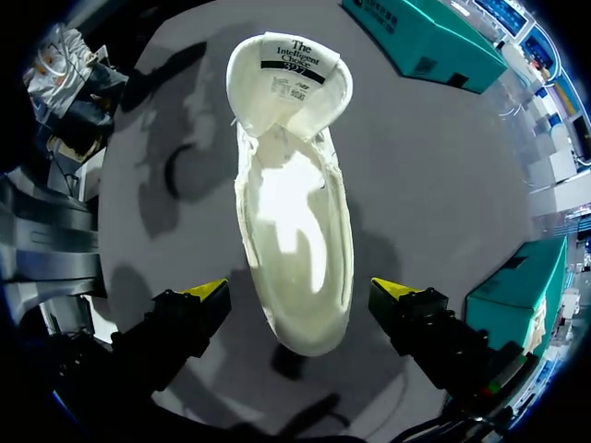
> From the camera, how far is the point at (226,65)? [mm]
Looks like 263 mm.
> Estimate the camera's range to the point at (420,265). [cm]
21.6 cm.
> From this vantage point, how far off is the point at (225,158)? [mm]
235 mm.
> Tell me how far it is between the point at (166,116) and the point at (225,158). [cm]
Just about 16.1 cm.
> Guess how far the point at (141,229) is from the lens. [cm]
It's roughly 22.0 cm from the lens.
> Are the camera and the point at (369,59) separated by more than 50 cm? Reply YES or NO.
NO
